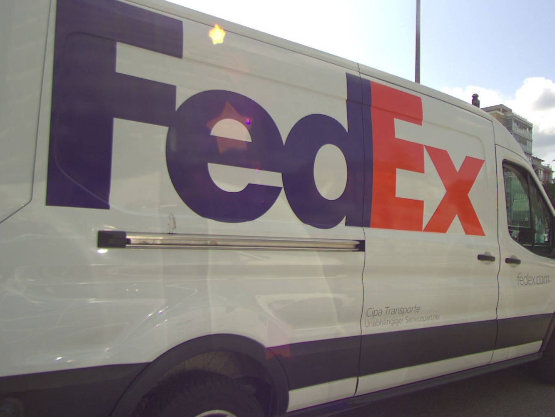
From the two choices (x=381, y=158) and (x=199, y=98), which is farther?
(x=381, y=158)

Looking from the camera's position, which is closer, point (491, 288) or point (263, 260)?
point (263, 260)

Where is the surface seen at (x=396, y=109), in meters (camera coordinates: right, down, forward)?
(0.78, -0.62, 2.73)

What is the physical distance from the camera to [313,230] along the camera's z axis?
2.27 metres

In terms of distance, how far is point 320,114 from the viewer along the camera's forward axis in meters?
2.36

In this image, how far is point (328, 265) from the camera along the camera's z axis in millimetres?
2321

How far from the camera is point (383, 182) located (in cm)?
261

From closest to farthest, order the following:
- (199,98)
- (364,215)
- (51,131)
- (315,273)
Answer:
(51,131) → (199,98) → (315,273) → (364,215)

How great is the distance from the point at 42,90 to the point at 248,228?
1.05 m

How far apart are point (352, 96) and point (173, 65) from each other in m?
1.11

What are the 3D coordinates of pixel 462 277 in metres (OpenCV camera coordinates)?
(1.38, 0.50, 3.08)

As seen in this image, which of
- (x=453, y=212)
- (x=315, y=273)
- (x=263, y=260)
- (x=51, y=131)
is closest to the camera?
(x=51, y=131)

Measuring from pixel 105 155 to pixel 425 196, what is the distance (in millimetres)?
2088

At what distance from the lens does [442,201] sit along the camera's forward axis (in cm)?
298

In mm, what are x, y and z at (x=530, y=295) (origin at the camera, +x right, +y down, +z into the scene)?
(2225, 739, 3643)

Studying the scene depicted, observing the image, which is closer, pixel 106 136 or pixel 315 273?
pixel 106 136

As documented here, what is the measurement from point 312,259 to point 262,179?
52cm

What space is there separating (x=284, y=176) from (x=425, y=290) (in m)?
1.32

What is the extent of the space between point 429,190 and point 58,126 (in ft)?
7.61

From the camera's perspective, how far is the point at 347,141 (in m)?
2.45

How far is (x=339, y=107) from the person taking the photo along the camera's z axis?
8.05ft

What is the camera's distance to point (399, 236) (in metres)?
2.68

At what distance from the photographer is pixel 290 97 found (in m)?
2.26
